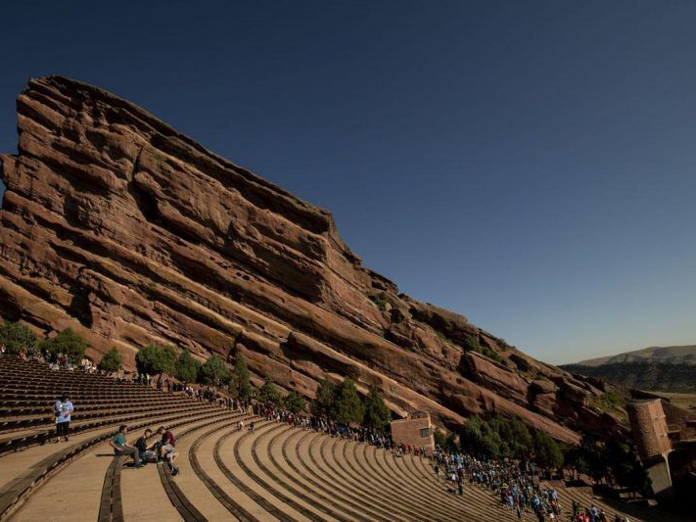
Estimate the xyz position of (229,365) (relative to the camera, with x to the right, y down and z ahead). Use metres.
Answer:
(-13.80, 12.22, 45.45)

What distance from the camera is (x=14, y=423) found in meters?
13.0

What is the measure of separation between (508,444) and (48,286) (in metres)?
54.7

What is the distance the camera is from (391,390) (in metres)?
47.3

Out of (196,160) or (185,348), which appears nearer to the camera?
(185,348)

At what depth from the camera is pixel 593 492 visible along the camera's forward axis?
3806 centimetres

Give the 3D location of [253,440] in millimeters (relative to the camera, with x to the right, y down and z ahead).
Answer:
(-5317, 10040, 21839)

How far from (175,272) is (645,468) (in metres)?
55.6

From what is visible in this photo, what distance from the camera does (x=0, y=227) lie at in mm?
45754

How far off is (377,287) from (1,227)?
56.0 m

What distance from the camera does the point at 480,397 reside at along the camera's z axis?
4901 centimetres

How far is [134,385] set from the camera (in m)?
30.4

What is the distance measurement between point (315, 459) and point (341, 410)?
19.6 meters

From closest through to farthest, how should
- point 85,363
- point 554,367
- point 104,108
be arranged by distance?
point 85,363
point 104,108
point 554,367

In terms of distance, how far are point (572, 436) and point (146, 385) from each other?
47.4 meters

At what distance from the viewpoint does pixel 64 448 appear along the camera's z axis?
38.2 ft

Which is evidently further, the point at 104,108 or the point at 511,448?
the point at 104,108

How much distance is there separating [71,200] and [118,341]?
19499 mm

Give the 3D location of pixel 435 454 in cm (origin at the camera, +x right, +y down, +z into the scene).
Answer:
(783, 1745, 3497)

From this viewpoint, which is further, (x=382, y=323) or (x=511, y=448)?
(x=382, y=323)

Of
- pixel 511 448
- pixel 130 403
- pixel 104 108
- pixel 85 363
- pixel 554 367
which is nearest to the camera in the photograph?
pixel 130 403

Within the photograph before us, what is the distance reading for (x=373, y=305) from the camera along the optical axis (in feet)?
189

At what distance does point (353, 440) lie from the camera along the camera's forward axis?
34.5m
